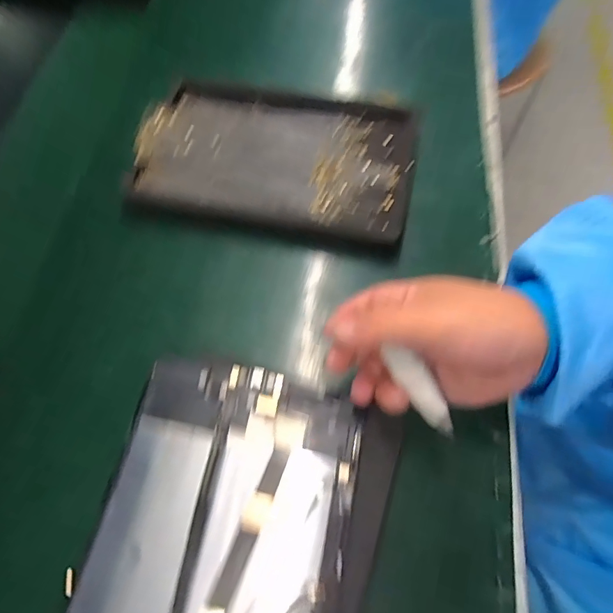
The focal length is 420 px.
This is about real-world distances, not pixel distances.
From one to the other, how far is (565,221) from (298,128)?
0.25 metres

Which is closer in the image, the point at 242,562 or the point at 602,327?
the point at 602,327

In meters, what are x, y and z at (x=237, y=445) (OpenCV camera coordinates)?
(-0.044, 0.089, 0.268)

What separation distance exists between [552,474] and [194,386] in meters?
0.27

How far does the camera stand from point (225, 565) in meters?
0.24

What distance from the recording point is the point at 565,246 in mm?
225

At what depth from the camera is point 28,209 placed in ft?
1.44

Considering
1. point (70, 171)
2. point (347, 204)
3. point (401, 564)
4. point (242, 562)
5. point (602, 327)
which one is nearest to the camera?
point (602, 327)

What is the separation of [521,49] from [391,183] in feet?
2.29

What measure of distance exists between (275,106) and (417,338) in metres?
0.30

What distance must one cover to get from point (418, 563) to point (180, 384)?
0.19 m

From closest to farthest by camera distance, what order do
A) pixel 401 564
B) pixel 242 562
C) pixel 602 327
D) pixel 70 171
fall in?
pixel 602 327, pixel 242 562, pixel 401 564, pixel 70 171

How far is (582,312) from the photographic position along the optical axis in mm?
201

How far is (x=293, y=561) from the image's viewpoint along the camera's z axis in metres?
0.24

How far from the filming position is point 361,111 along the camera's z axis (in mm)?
405

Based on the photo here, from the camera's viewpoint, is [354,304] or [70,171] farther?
[70,171]

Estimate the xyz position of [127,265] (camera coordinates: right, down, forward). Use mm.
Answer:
(-200, -46, 470)

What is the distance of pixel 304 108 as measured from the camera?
40.9cm

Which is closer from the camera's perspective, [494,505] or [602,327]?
[602,327]

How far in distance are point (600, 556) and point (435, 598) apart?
0.10m

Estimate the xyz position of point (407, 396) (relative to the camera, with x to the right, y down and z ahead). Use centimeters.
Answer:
(5.6, 4.9, 23.2)

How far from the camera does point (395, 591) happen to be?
0.27 meters

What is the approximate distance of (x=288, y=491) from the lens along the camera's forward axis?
10.17 inches
